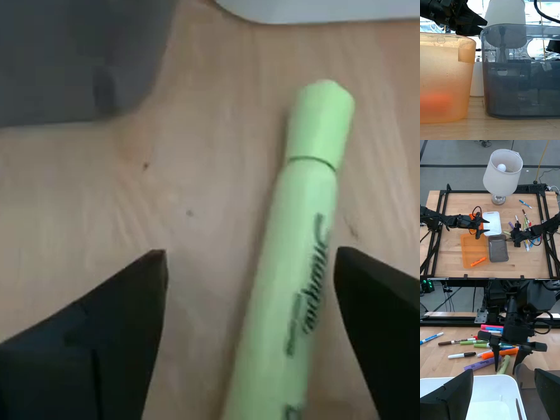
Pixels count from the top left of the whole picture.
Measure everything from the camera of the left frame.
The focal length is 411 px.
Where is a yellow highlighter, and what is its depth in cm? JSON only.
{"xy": [294, 269], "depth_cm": 10.5}
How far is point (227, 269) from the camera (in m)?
0.115
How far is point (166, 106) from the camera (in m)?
0.128
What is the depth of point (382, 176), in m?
0.132
